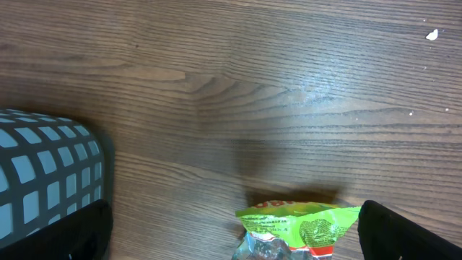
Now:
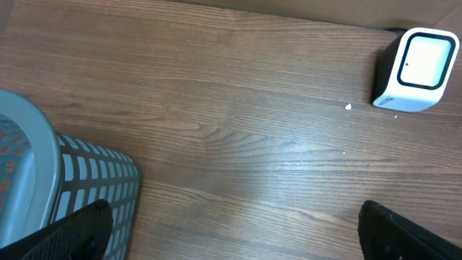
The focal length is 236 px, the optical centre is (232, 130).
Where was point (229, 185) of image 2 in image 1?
[231, 160]
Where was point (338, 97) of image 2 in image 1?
[416, 17]
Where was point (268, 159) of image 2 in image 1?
[289, 124]
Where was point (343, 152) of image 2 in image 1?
[410, 113]
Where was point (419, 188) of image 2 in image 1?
out of view
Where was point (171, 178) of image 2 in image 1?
[152, 150]
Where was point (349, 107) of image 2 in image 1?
[433, 35]
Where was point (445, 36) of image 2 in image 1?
out of view
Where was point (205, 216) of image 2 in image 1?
[201, 199]
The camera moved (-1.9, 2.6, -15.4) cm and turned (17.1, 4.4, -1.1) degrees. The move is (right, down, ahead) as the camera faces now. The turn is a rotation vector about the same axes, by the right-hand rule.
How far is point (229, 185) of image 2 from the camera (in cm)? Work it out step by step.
Match in image 1: (231, 160)
Lens distortion: small
Without the rotation = (231, 160) rotated by (-17.1, -4.4, 1.1) degrees = (210, 237)
Parallax in y = 237 - 185 = 52 px
Pixels from centre = 237 - 130 = 107 px
Depth = (focal length * move down - pixels from centre * move ahead) / parallax = (236 * 2.6 - 107 * (-15.4)) / 52 = (613.6 - (-1647.8)) / 52 = 2261.4 / 52 = 43.5 cm
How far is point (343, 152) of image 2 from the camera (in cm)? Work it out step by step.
Match in image 1: (410, 113)
Lens distortion: small
Without the rotation = (410, 113) rotated by (-17.1, -4.4, 1.1) degrees = (387, 187)
Parallax in x = 387 - 343 = 44 px
Pixels from centre = 387 - 232 = 155 px
Depth = (focal length * move right - pixels from centre * move ahead) / parallax = (236 * (-1.9) - 155 * (-15.4)) / 44 = (-448.4 - (-2387)) / 44 = 1938.6 / 44 = 44.1 cm
